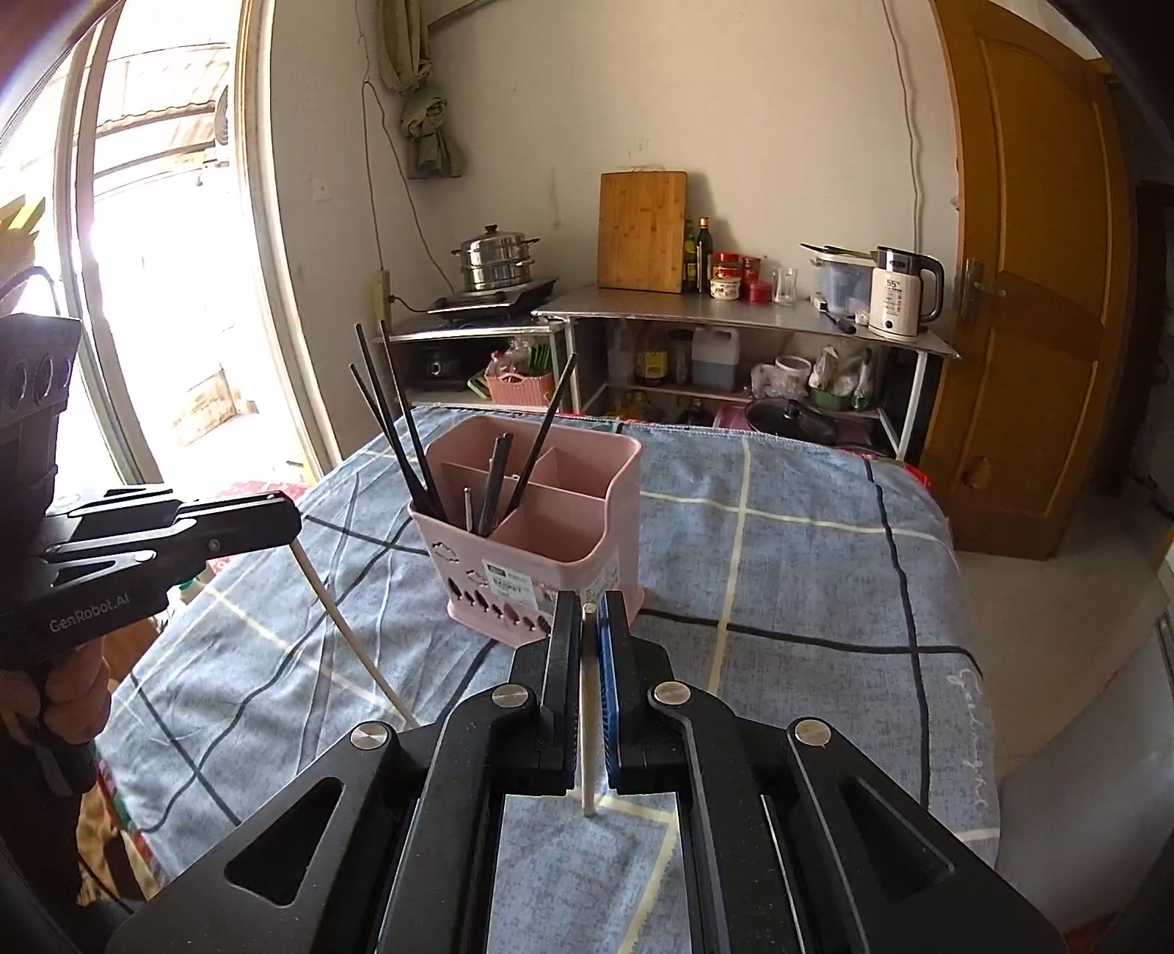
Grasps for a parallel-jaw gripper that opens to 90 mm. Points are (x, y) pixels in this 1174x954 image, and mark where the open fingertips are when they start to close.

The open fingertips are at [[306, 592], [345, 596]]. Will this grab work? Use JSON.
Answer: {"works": true}

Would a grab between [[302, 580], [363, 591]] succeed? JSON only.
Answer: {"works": true}

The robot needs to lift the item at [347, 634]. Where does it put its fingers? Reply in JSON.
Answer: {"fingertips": [[294, 606], [343, 569]]}

